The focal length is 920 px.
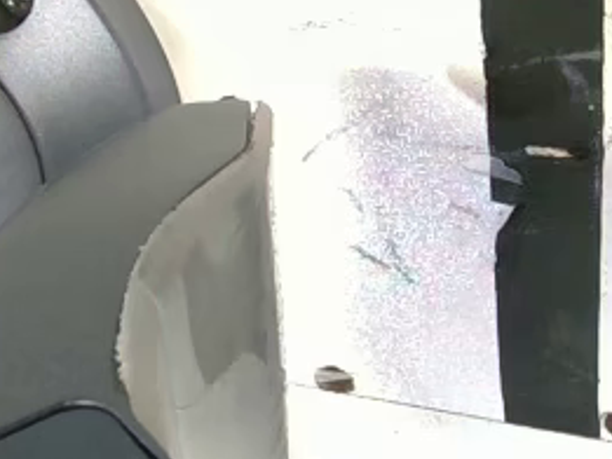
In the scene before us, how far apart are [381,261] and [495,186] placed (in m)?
0.033

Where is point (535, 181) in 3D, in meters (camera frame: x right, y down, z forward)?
(0.043, -0.009, 0.175)

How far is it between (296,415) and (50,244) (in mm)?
156

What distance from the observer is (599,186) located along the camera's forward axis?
0.171m

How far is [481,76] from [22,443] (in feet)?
0.392

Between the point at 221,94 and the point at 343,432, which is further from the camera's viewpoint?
the point at 343,432

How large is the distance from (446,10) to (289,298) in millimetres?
81

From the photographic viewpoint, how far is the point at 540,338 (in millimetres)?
195

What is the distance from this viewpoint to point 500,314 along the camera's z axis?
0.641 feet

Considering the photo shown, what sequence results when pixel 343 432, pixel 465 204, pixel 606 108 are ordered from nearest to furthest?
1. pixel 606 108
2. pixel 465 204
3. pixel 343 432

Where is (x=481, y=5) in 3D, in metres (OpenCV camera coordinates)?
(0.031, -0.039, 0.160)

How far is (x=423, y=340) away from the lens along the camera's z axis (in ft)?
0.681

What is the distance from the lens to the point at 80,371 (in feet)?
0.250

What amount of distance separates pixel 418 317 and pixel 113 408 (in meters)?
0.137

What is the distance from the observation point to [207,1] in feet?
0.590

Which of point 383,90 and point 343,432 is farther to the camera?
point 343,432

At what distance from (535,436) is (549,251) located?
0.167ft

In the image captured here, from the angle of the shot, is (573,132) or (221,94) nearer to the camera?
(573,132)

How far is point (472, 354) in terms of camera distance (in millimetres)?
204

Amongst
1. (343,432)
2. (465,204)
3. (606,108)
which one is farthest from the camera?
(343,432)

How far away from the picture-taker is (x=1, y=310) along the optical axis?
0.083 meters

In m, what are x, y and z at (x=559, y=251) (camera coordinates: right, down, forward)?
(0.049, 0.004, 0.182)

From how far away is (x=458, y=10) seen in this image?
16.2cm
